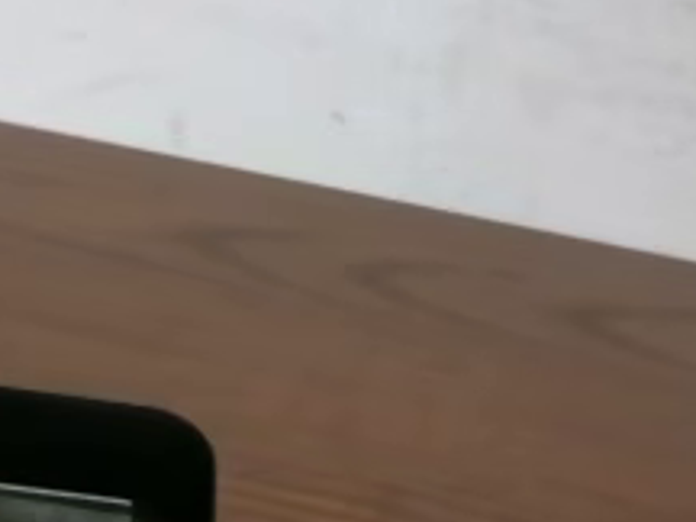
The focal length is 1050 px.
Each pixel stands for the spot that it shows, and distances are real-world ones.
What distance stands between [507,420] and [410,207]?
0.203m

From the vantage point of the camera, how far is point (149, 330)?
1.460 feet

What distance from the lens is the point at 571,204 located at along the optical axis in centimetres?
63.2

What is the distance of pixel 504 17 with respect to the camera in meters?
0.581

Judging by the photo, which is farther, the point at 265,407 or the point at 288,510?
the point at 265,407

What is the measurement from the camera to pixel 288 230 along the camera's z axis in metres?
0.561

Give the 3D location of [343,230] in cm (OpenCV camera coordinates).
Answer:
(-0.4, -1.6, 57.5)

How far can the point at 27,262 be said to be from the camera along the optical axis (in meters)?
0.473

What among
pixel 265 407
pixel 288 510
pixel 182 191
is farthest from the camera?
pixel 182 191

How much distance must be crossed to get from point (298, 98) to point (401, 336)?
0.175 m

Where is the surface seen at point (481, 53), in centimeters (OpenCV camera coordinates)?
(7.1, -11.2, 58.9)

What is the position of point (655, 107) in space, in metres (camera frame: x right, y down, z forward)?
(0.169, -0.084, 0.606)

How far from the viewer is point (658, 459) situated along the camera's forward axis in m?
0.450

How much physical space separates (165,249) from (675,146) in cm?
29.8

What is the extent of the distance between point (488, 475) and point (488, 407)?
4.8 cm

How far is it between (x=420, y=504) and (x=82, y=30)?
0.338m

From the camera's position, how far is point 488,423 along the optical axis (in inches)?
17.50

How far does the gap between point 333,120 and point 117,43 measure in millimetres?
128

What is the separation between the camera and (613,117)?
0.607 metres

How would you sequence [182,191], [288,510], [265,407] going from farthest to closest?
[182,191]
[265,407]
[288,510]

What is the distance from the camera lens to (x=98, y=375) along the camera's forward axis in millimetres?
408

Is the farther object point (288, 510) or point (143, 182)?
point (143, 182)
